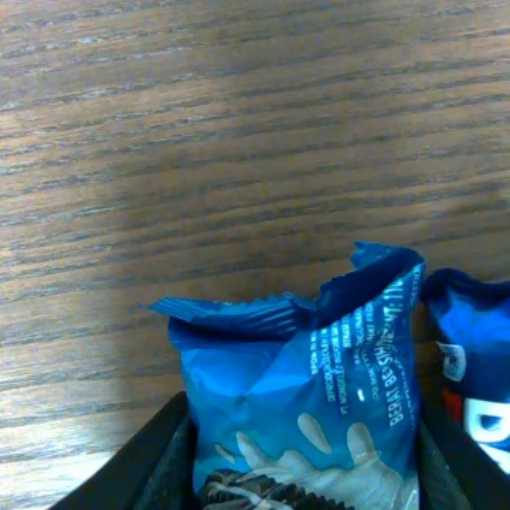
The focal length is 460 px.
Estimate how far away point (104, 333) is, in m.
0.11
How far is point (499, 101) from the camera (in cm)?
11.2
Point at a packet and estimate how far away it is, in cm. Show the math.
Location: (301, 363)
Opposite edges: (183, 376), (414, 376)
Apparent size = 414 - 183 = 231 px
True size ≈ 4.0 cm
Distance from the camera = focal length × true size / apparent size = 460 × 4.0 / 231 = 8.0 cm
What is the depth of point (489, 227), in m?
0.11
